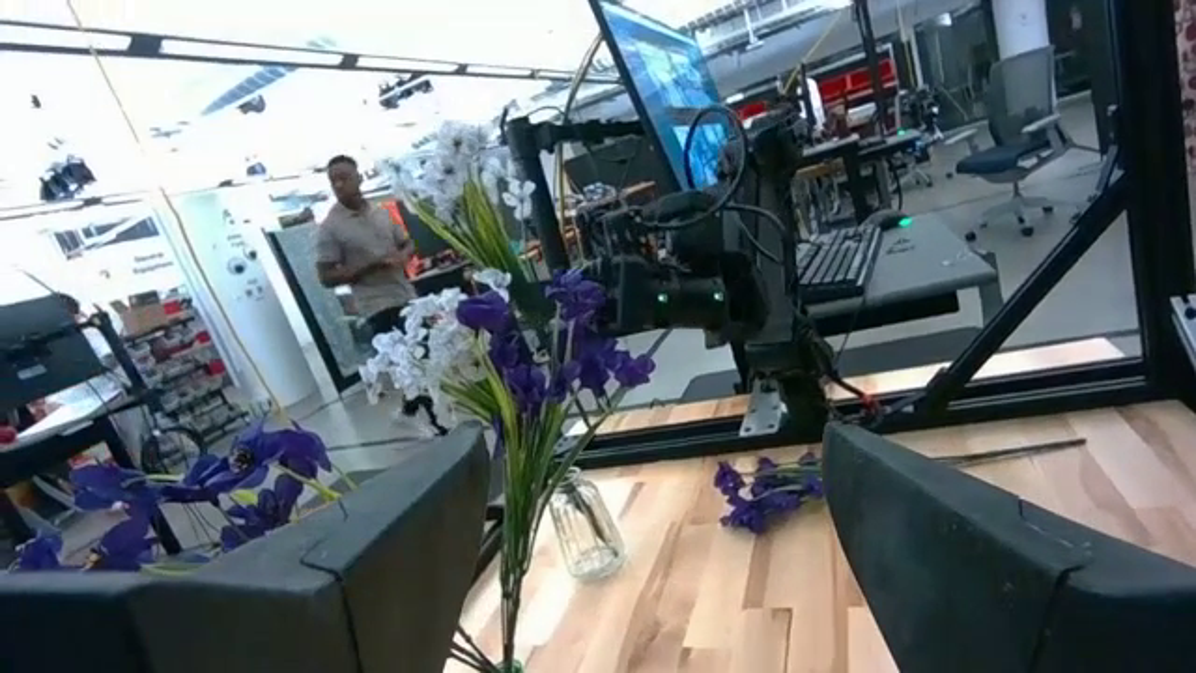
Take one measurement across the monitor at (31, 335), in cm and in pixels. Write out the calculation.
True size ≈ 39.7 cm
Endpoints: (19, 301), (53, 392)
Apparent size = √((53 − 19)² + (392 − 301)²) = 97 px
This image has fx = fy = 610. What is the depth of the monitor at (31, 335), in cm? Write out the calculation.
Distance = focal length × true size / apparent size = 610 × 39.7 / 97 = 249.7 cm
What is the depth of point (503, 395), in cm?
38.7
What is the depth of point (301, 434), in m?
0.282
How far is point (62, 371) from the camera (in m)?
2.592
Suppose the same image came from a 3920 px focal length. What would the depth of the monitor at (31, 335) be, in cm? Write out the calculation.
Distance = focal length × true size / apparent size = 3920 × 39.7 / 97 = 1604.4 cm
